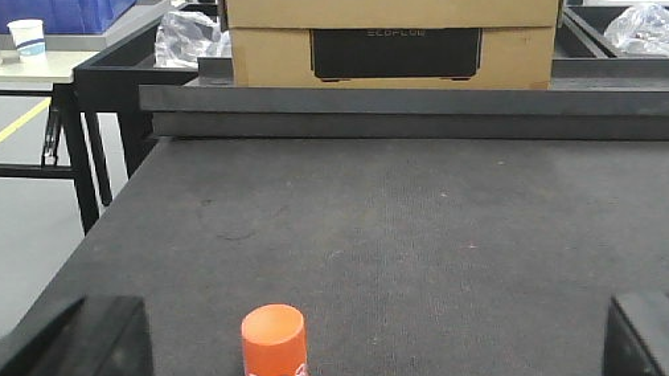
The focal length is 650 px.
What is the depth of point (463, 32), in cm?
93.1
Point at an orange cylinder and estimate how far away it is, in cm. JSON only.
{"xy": [273, 327], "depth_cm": 46.6}
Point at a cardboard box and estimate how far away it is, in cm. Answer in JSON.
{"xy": [407, 0], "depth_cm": 90.2}
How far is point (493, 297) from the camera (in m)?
0.627
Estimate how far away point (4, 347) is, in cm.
9.0
